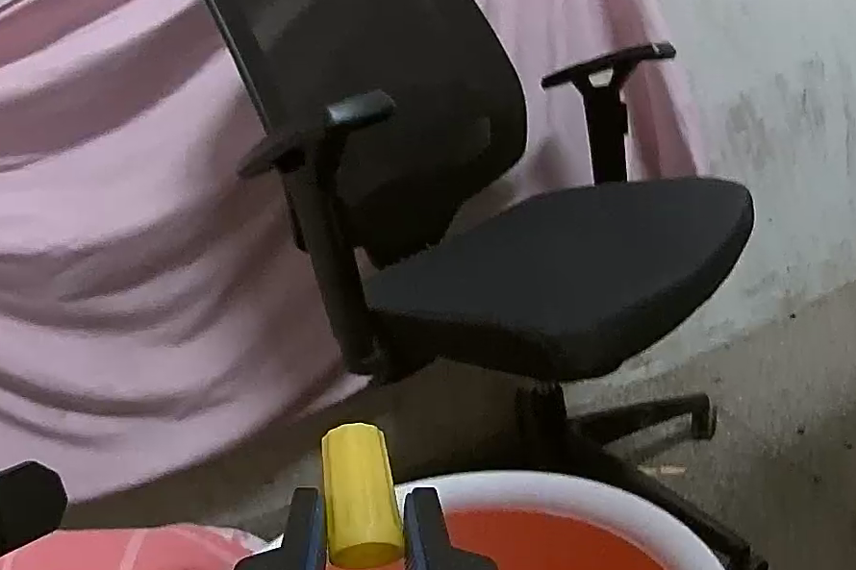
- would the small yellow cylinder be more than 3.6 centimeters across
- no
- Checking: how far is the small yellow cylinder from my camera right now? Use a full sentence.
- In camera coordinates, the small yellow cylinder has a depth of 11 centimeters.
